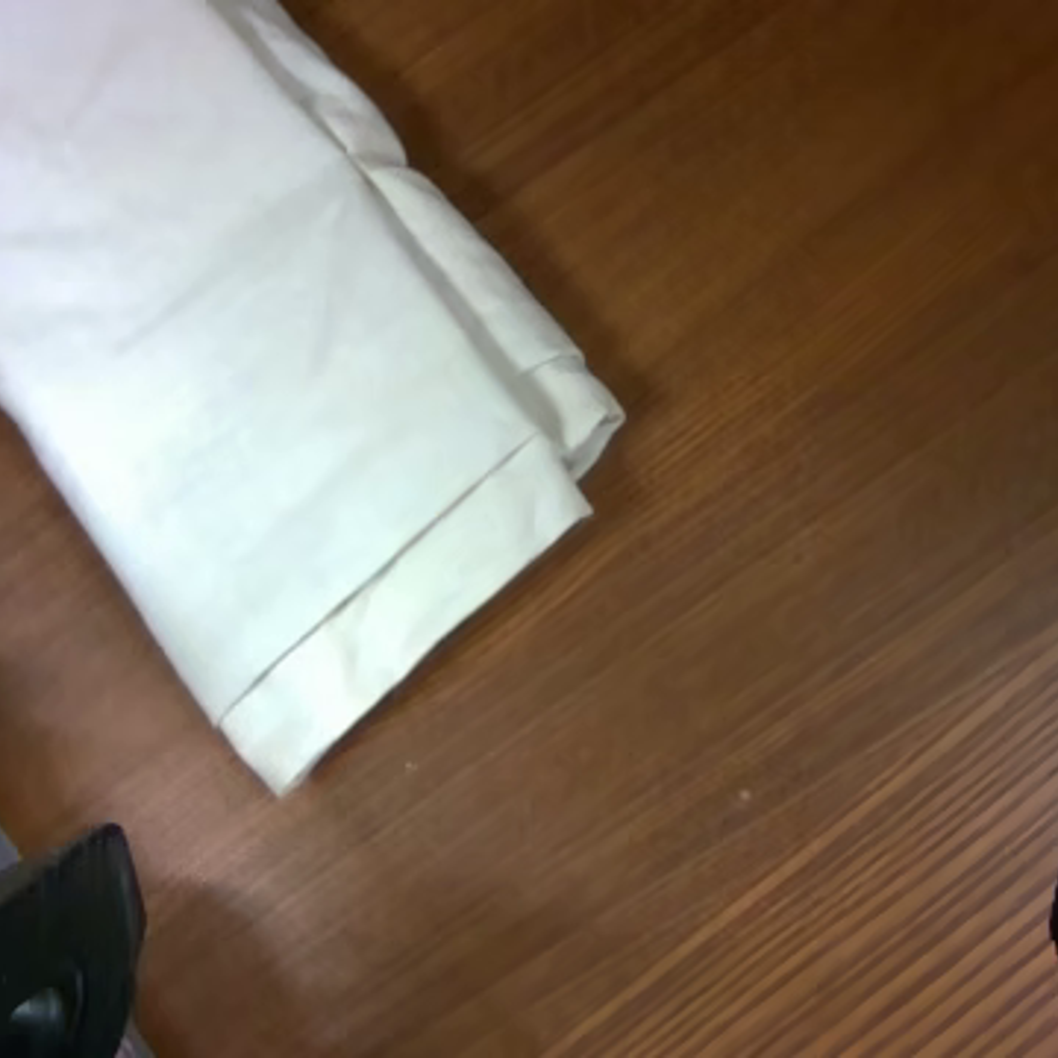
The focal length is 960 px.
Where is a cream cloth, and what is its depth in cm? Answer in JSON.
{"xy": [312, 409], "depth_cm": 33.1}
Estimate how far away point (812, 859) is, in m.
0.33
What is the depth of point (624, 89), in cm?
38.2
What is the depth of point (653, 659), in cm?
34.5
